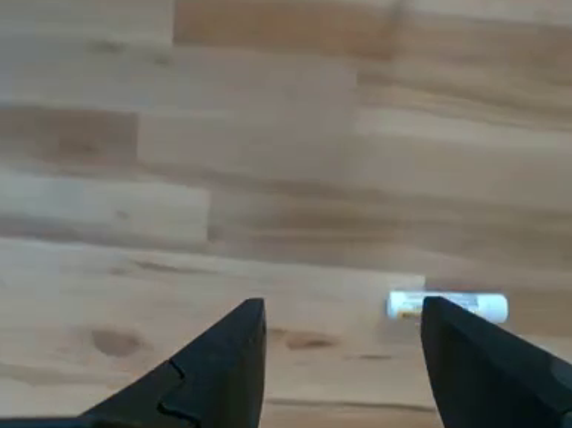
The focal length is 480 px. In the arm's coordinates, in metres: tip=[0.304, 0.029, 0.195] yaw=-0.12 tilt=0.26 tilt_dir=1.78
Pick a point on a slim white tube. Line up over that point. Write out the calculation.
Slim white tube: at (403, 308)
Where the gripper would land: (349, 226)
Error right in the image ~ 0.036 m
Error up in the image ~ -0.053 m
Image right, in the arm's axes = (cos(yaw), sin(yaw)) = (cos(-0.12), sin(-0.12)) = (0.993, -0.120)
Image up, in the arm's axes = (-sin(yaw), cos(yaw)) = (0.120, 0.993)
Move = error right * image right + error up * image up = 0.036 * (0.993, -0.120) + (-0.053) * (0.120, 0.993) = (0.029, -0.057) m
New position = tip + move = (0.304, 0.029) + (0.029, -0.057) = (0.333, -0.028) m
Length of the move = sqrt(0.029**2 + (-0.057)**2) = 0.064 m
Lined up to begin with (within 0.02 m)? 0.064 >= 0.02, so no
